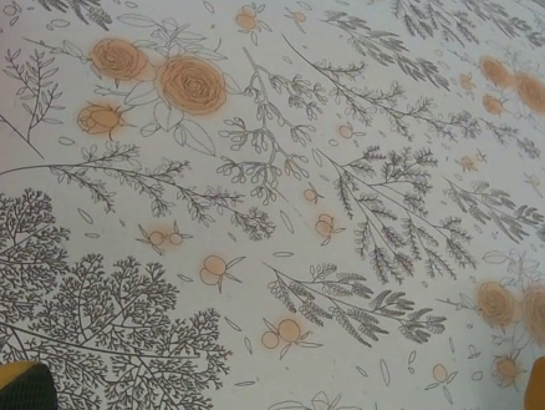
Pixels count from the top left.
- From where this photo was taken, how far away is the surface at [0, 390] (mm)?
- 79 mm or so.
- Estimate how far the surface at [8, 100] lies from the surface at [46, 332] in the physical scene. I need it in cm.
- Roughly 11.1 cm in a straight line.
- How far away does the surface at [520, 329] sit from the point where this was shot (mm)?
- It's 298 mm away.
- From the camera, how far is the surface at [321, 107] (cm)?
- Close to 30.5 cm.
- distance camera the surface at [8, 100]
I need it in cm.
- The camera is 23.1 cm from the surface at [8, 100].
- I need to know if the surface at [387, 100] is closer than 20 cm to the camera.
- nope
